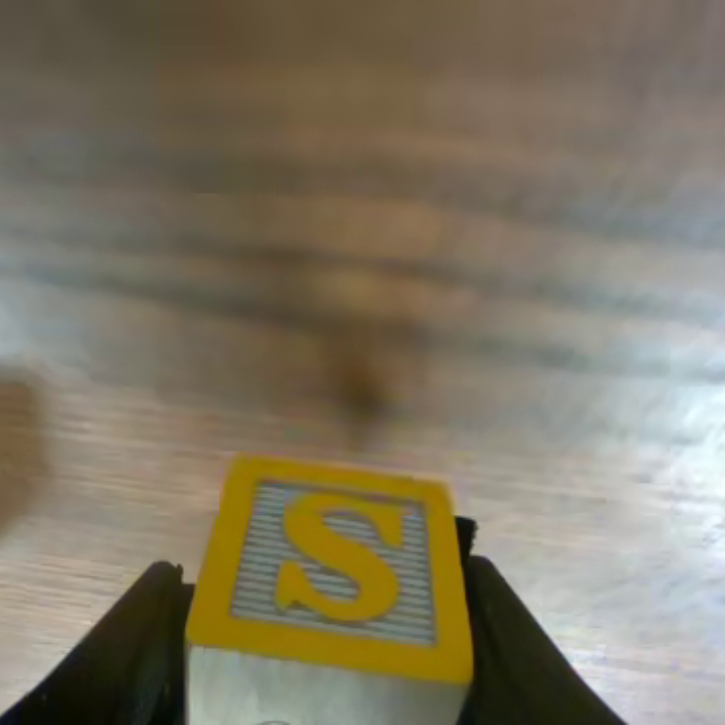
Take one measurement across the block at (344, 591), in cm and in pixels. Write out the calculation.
True span ≈ 3.1 cm
Edge pixels: (196, 591), (462, 591)
Span in pixels = 462 − 196 = 266 px
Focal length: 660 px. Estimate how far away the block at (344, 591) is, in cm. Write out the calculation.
Depth = focal length × true span ÷ span in pixels = 660 × 3.1 ÷ 266 = 7.7 cm
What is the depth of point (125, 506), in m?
0.128
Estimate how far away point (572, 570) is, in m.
0.120
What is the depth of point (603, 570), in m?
0.119
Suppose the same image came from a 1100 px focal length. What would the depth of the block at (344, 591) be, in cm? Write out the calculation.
Depth = focal length × true span ÷ span in pixels = 1100 × 3.1 ÷ 266 = 12.8 cm
